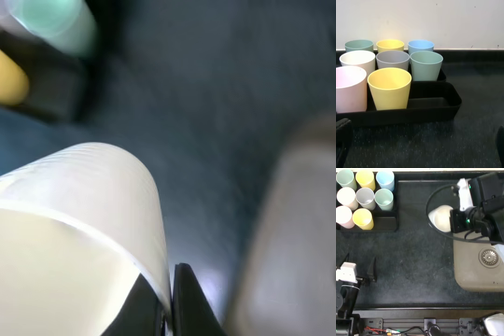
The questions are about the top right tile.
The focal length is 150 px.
Question: What side-to-side motion aligns the claw with the pink cup near [344, 87]? I need it in meters. Roughly is fine.
Answer: Left by 0.12 m.

Question: How much further along its pointing direction must the tool tip go to reach the level of the pink cup near [344, 87]? I need it in meters. Roughly is fine.
Answer: 0.13 m.

